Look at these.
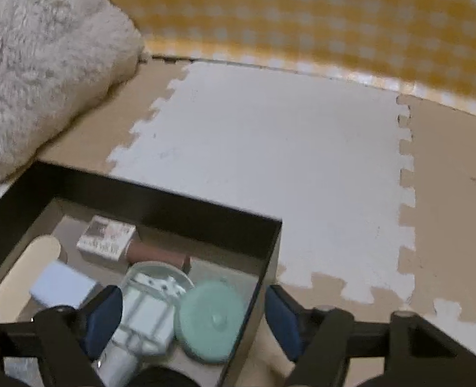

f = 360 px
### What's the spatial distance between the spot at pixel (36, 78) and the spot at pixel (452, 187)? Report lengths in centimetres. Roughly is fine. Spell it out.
Forty-three centimetres.

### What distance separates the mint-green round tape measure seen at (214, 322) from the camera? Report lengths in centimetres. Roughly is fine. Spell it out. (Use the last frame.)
Twenty-one centimetres.

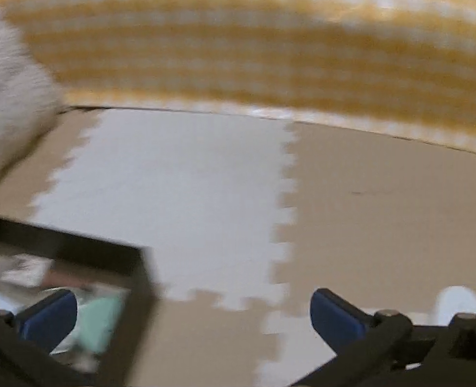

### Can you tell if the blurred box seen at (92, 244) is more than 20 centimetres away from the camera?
Yes.

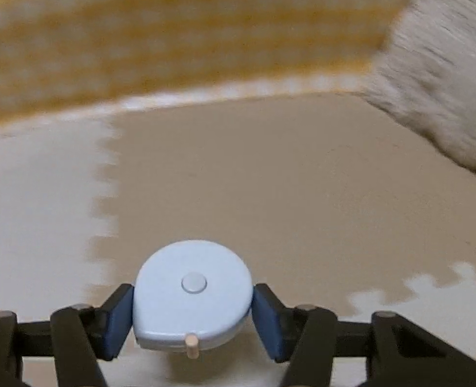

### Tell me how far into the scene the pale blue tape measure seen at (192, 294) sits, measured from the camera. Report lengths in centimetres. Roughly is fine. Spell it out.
Thirteen centimetres.

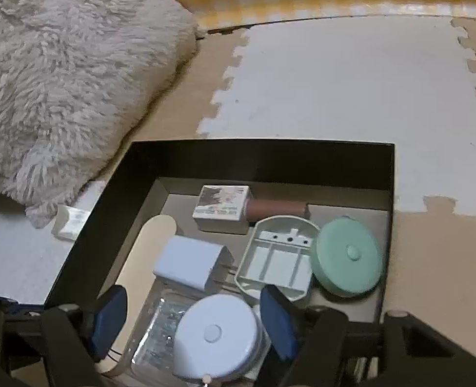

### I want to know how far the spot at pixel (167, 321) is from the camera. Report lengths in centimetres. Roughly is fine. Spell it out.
Twenty-four centimetres.

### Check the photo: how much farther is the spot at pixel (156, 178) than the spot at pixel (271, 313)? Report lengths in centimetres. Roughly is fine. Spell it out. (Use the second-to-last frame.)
Twenty-one centimetres.

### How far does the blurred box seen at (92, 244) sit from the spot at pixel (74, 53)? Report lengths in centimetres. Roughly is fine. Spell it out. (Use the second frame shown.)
Thirty-five centimetres.

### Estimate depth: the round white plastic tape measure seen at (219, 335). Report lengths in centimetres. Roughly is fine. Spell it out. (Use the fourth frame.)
Nineteen centimetres.

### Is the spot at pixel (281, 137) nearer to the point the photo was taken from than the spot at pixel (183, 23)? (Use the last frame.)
Yes.

